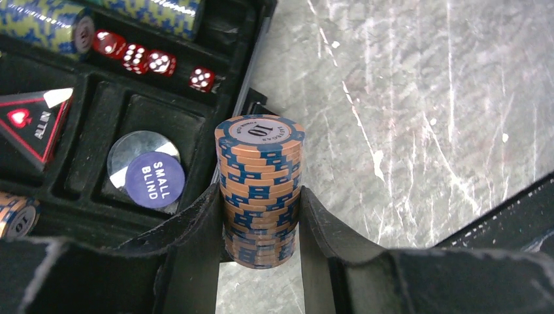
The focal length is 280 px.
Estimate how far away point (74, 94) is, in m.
0.221
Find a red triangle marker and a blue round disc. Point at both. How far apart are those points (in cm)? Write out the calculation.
Red triangle marker: pixel (32, 120), depth ≈ 21.9 cm
Blue round disc: pixel (155, 180), depth ≈ 23.5 cm
Offset in the image plane ≈ 10.2 cm
Depth offset = 23.5 - 21.9 = 1.6 cm
Distance = √(offset in the image plane² + depth offset²) = √(10.2² + 1.6²) = 10.3 cm
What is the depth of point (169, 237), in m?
0.080
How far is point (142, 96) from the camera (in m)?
0.238
